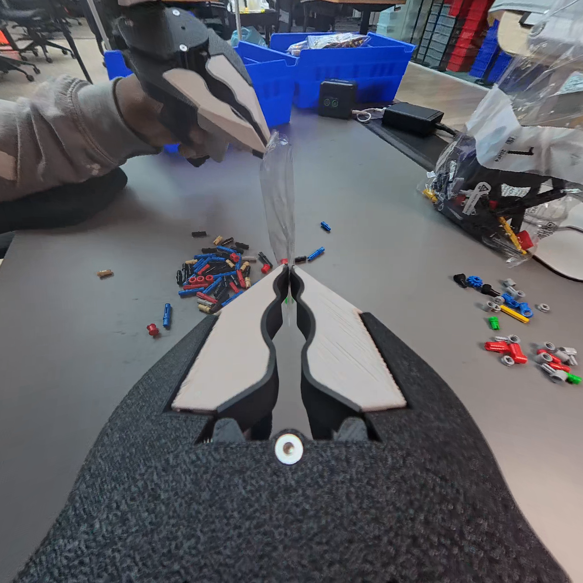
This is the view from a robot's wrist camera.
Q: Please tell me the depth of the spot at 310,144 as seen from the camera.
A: 45.8 centimetres
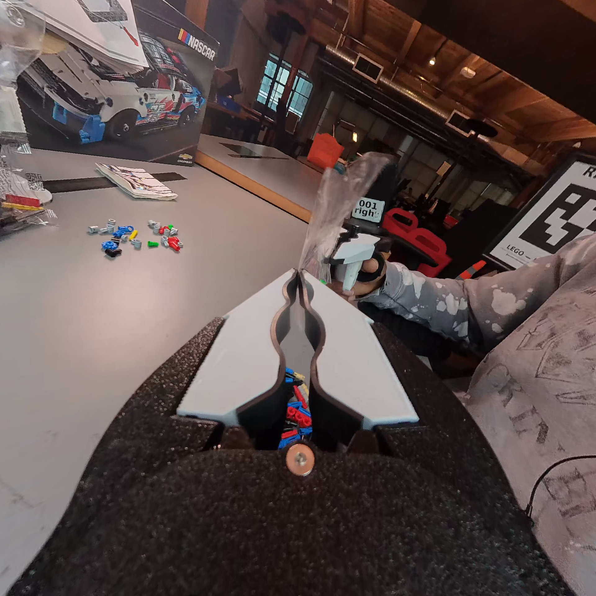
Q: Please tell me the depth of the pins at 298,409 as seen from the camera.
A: 22.6 centimetres
